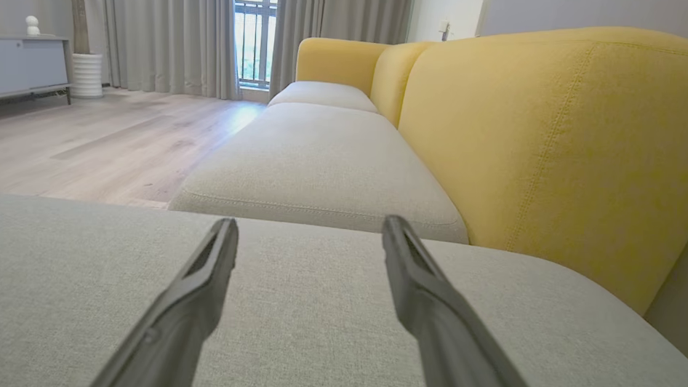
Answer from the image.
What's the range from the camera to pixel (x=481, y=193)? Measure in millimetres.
695 millimetres

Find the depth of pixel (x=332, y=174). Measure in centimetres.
71.1 centimetres

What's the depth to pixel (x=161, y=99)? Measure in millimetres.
3160 millimetres

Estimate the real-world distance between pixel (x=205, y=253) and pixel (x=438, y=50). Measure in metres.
1.369 metres

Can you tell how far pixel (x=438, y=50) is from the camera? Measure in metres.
1.306 metres

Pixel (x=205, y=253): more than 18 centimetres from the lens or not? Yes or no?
no

